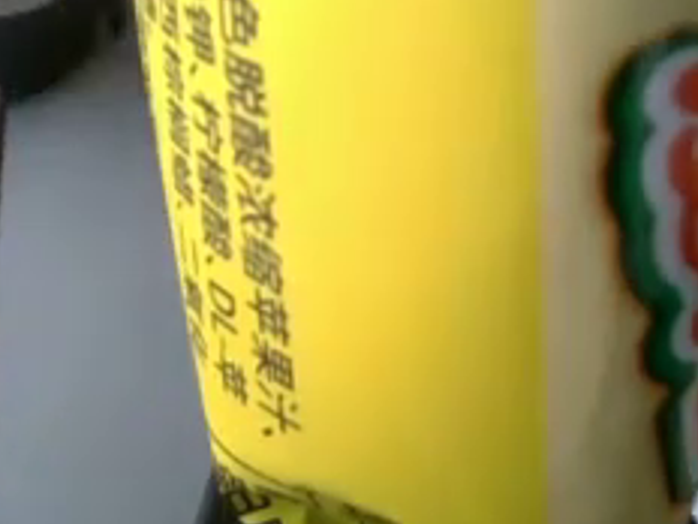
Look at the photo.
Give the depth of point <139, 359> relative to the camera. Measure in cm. 146 centimetres
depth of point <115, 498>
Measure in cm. 131 centimetres
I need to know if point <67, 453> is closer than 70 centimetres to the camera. no
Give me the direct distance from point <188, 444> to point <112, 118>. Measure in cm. 69 centimetres
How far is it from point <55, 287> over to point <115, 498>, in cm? 40 centimetres
